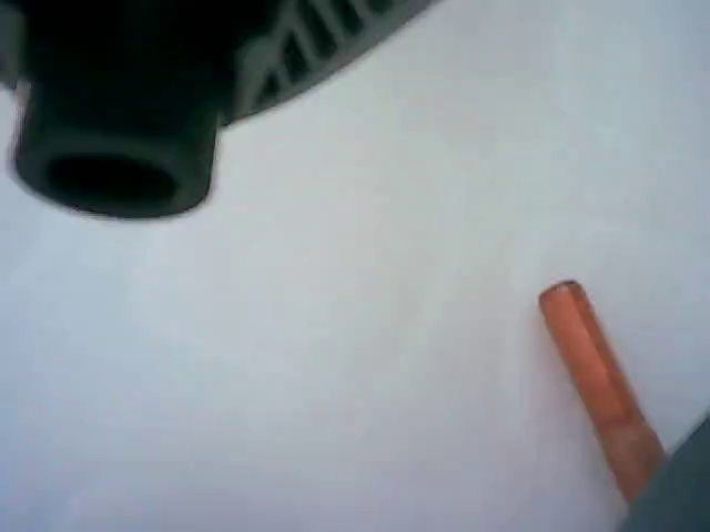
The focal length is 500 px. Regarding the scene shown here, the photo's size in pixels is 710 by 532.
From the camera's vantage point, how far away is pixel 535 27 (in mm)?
179

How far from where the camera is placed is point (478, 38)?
7.10 inches

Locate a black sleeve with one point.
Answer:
(110,144)

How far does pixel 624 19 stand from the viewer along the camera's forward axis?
17.7cm

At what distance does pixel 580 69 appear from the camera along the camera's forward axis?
0.597 feet

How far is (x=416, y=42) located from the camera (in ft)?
0.596

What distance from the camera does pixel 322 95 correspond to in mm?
189

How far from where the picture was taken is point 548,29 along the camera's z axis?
0.179m

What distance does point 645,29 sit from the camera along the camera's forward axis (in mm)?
177
